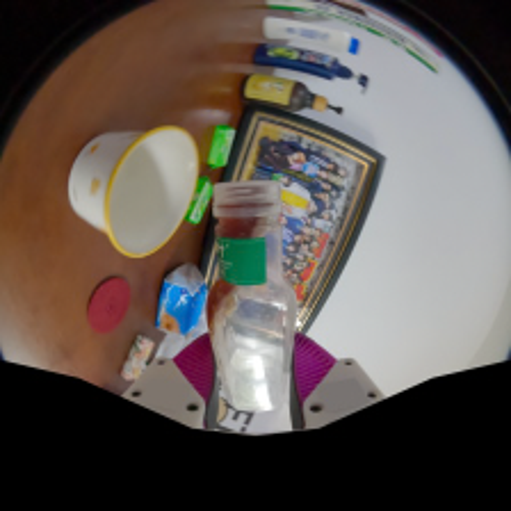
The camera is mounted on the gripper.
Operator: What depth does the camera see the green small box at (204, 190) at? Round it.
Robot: about 33 cm
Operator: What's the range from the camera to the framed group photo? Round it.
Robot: about 41 cm
